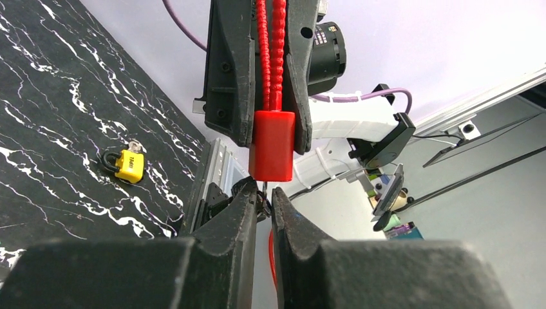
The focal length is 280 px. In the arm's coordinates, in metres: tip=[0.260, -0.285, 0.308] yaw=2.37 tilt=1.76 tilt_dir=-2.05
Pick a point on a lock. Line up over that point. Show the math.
Lock: pixel (127, 170)
Going straight down, the gripper lands: below the image
Error right in the image ≈ 0.006 m
Error up in the image ≈ 0.250 m
Image right, in the arm's axes = (cos(yaw), sin(yaw)) = (cos(2.37), sin(2.37)) = (-0.717, 0.697)
Image up, in the arm's axes = (-sin(yaw), cos(yaw)) = (-0.697, -0.717)
Move = error right · image right + error up · image up = 0.006 · (-0.717, 0.697) + 0.250 · (-0.697, -0.717) = (-0.179, -0.175) m
New position = tip + move = (0.260, -0.285) + (-0.179, -0.175) = (0.081, -0.460) m
Distance to move = √((-0.179)² + (-0.175)²) = 0.250 m
Lined up to begin with (within 0.02 m)? 0.250 ≥ 0.02, so no
